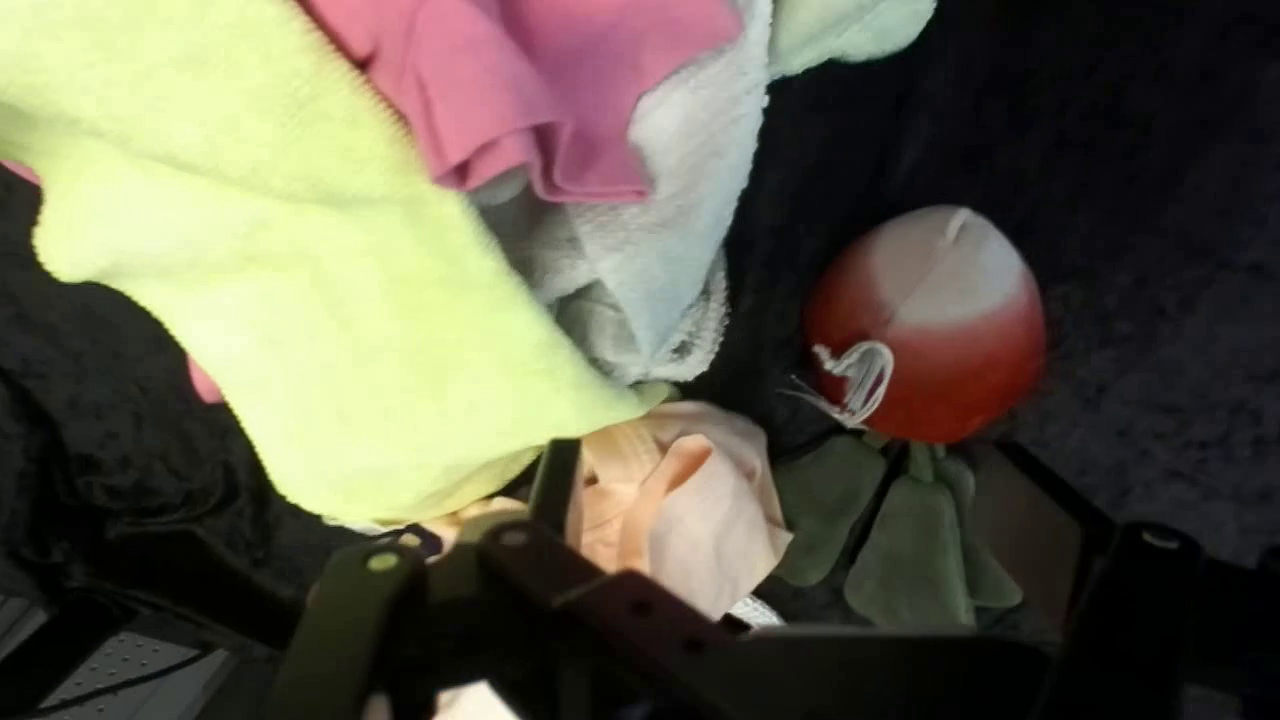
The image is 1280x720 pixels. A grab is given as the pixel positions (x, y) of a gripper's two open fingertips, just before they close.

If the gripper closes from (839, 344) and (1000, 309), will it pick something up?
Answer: No

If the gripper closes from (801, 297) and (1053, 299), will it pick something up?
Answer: Yes

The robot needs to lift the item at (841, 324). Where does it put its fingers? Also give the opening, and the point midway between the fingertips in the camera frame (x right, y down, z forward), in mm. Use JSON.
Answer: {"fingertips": [[794, 350], [1051, 302]], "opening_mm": 90, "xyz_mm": [100, -13, 267]}

